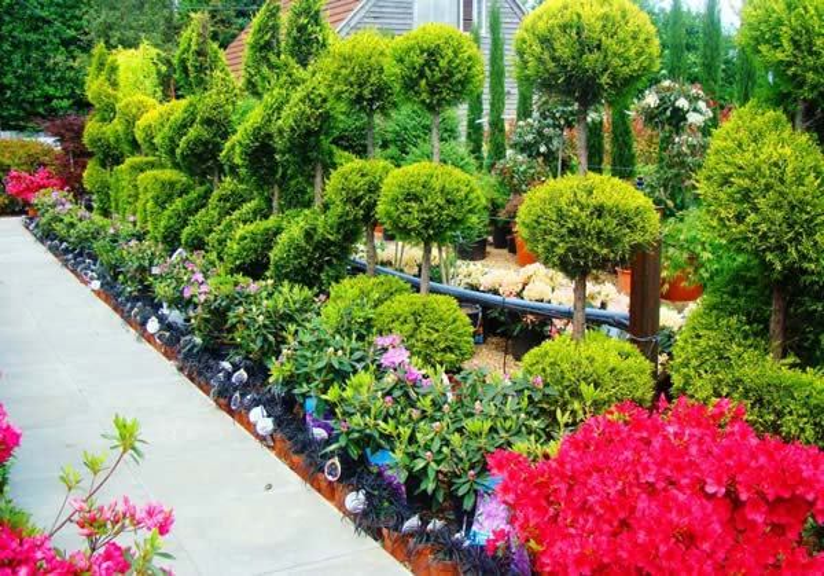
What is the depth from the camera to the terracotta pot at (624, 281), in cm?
917.2
